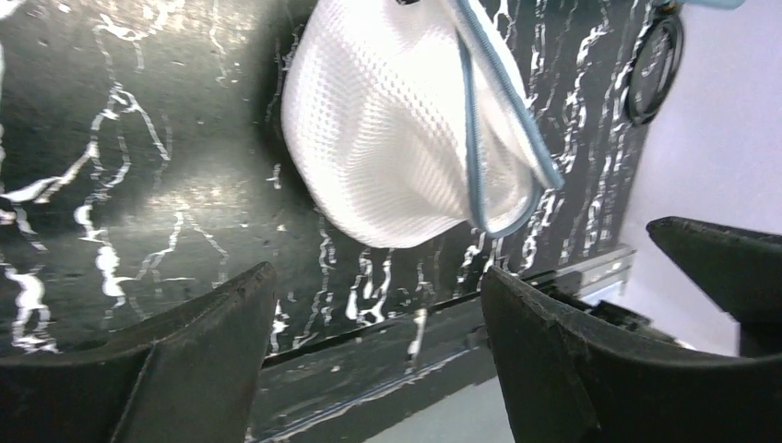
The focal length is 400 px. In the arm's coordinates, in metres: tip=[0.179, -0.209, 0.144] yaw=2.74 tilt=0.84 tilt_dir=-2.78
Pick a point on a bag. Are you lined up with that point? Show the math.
Bag: at (419, 152)
Going straight down, the gripper lands at: (246, 200)
Gap right in the picture ≈ 0.046 m
Gap up in the picture ≈ 0.037 m
Picture right, in the arm's axes = (cos(yaw), sin(yaw)) = (cos(2.74), sin(2.74)) = (-0.920, 0.391)
Picture up, in the arm's axes = (-sin(yaw), cos(yaw)) = (-0.391, -0.920)
Move = gap right · picture right + gap up · picture up = 0.046 · (-0.920, 0.391) + 0.037 · (-0.391, -0.920) = (-0.057, -0.016) m
Goal = tip + move = (0.179, -0.209) + (-0.057, -0.016) = (0.122, -0.225) m
Distance to move = √((-0.057)² + (-0.016)²) = 0.059 m
Lined up (within 0.02 m)? 0.059 ≥ 0.02, so no
